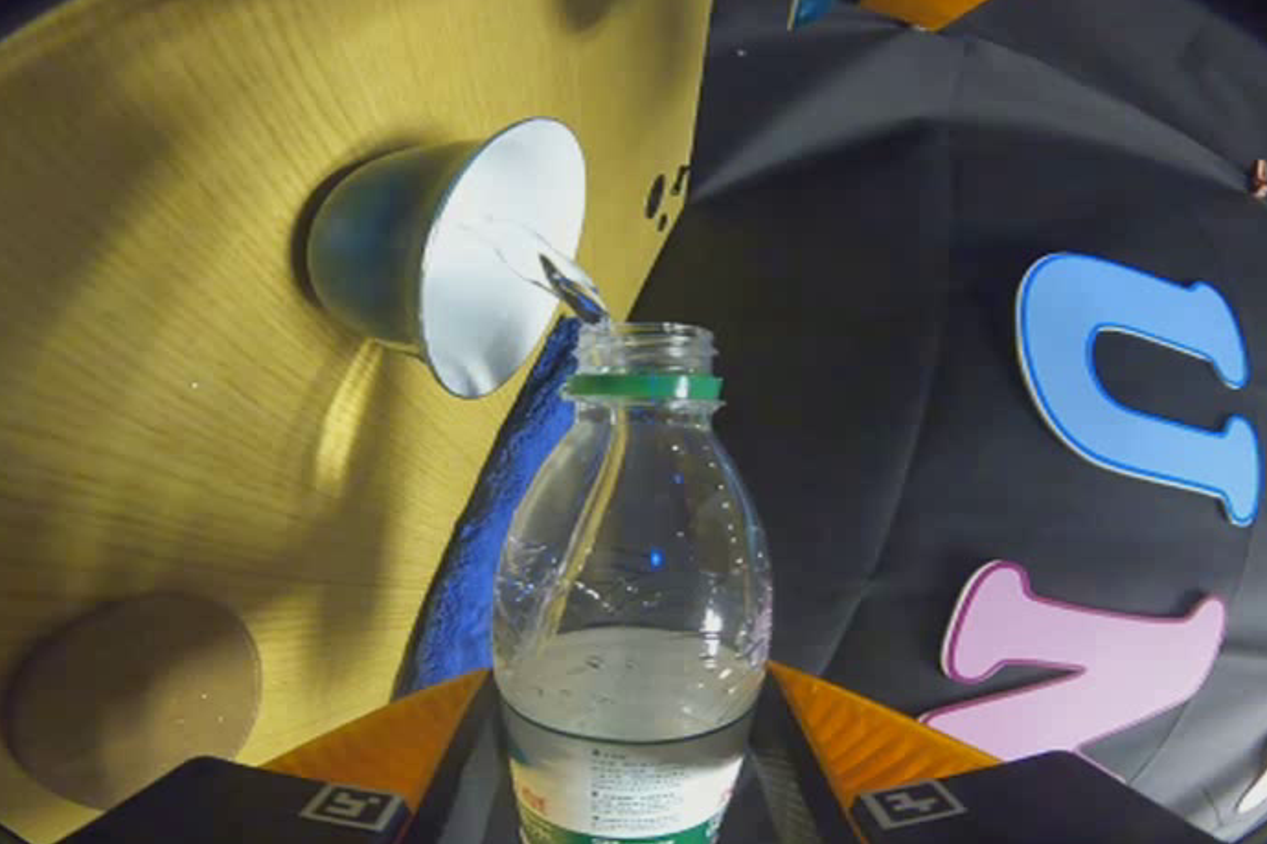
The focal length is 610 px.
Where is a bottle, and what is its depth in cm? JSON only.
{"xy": [637, 565], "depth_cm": 11.1}
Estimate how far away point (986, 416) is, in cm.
53.6
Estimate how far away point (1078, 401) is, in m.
0.506
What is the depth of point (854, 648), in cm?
50.8
